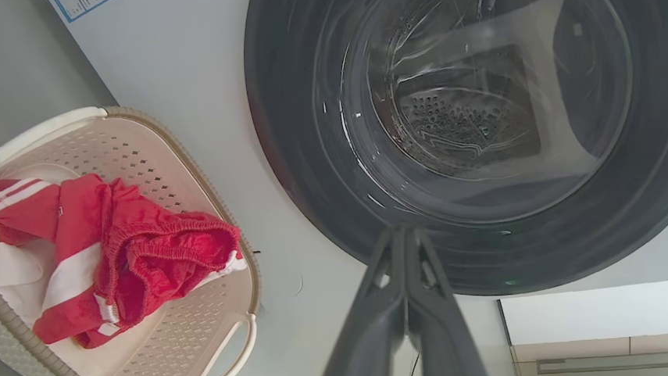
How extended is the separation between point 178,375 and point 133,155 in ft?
0.738

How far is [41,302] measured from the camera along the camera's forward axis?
369 millimetres

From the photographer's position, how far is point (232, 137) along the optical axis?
472 millimetres

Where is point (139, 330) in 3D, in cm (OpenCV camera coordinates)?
(-21.8, 16.2, 48.0)

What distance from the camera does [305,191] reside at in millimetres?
437

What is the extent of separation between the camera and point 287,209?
0.514 m

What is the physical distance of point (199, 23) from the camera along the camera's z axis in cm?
40.5

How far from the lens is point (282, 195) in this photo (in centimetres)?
50.3

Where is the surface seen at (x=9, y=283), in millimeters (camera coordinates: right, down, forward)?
(-273, 81, 366)

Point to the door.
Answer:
[498,91]

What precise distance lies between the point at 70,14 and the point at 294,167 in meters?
0.290

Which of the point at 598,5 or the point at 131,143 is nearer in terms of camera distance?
the point at 598,5

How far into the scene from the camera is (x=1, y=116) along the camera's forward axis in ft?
1.417

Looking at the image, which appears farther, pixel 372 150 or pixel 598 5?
pixel 372 150

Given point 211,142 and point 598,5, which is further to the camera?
point 211,142

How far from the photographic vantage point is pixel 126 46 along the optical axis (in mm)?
443

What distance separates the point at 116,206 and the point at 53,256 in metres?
0.062

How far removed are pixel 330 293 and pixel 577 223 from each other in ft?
1.183
